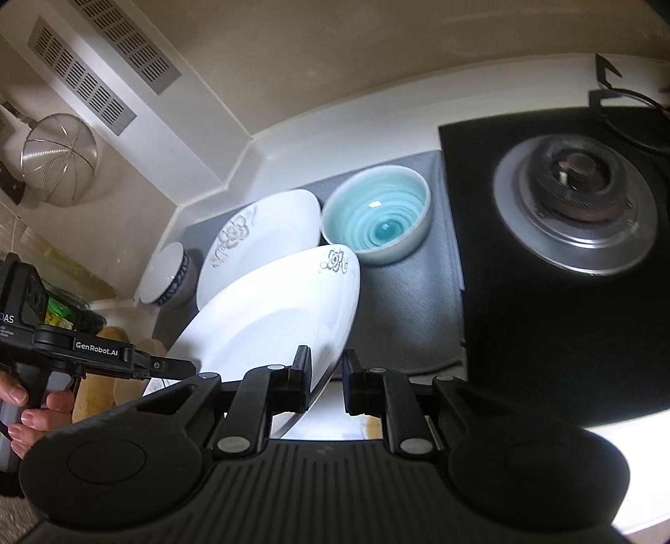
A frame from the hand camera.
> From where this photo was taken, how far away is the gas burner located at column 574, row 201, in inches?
The gas burner located at column 574, row 201 sits about 8.2 in away.
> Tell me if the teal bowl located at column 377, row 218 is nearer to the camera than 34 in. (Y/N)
Y
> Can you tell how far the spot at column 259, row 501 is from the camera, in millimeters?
Roughly 41 mm.
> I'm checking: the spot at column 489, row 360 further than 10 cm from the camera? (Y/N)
Y
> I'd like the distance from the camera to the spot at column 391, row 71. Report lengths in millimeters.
It's roughly 420 mm from the lens.
